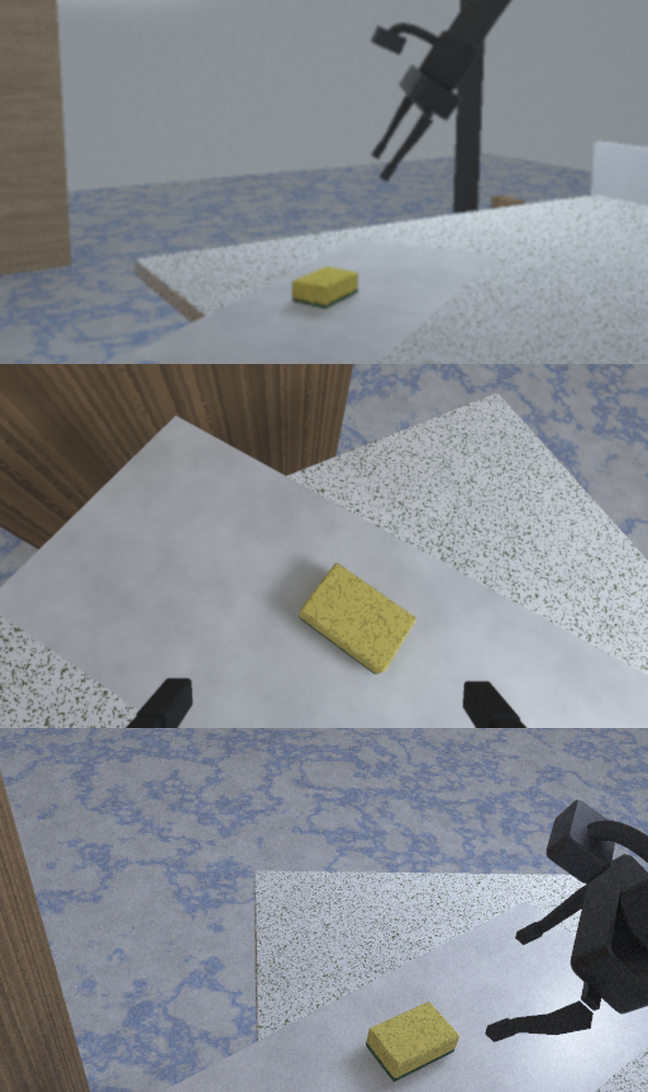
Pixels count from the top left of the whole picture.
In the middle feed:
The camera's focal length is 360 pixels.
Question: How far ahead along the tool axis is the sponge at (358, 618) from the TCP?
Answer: Along where the gripper points, the separation between its tips and the sponge at (358, 618) is 6.9 in.

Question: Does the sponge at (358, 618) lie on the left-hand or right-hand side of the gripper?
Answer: The lateral correction needed for the sponge at (358, 618) is to the right.

